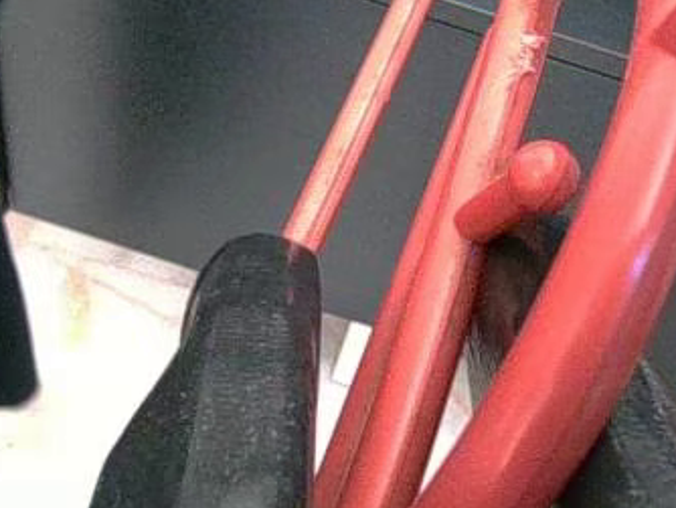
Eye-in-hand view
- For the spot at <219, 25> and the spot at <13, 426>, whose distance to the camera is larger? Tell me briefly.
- The spot at <13, 426> is the more distant one.
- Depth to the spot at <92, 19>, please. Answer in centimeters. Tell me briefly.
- 58.3 cm, roughly.
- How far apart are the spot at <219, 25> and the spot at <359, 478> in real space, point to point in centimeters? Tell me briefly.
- The distance is about 52.3 cm.
